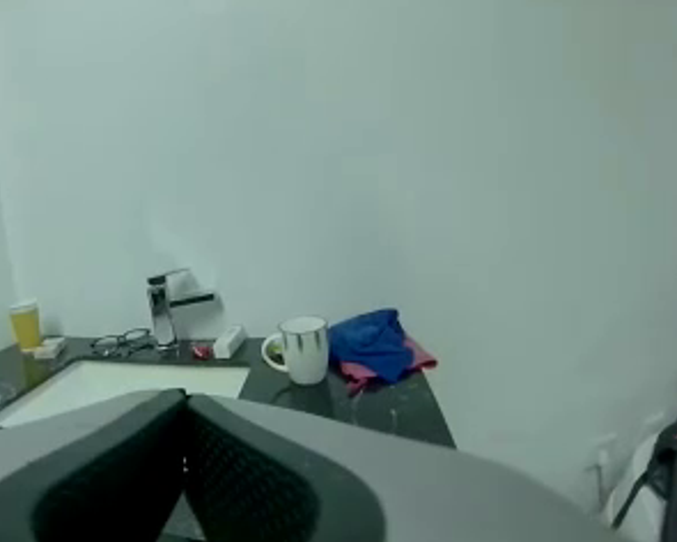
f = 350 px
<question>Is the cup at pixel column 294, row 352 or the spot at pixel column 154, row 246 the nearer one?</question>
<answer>cup at pixel column 294, row 352</answer>
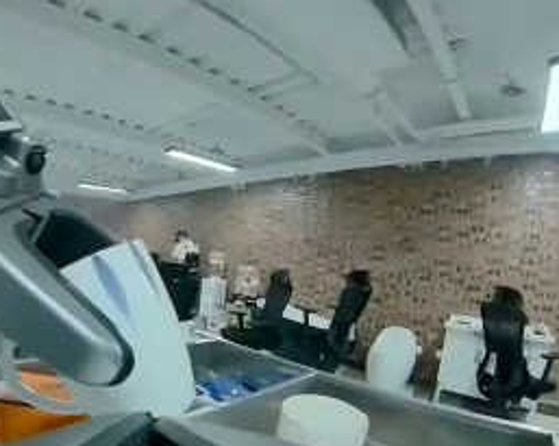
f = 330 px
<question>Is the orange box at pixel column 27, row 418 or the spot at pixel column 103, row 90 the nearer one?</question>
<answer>orange box at pixel column 27, row 418</answer>
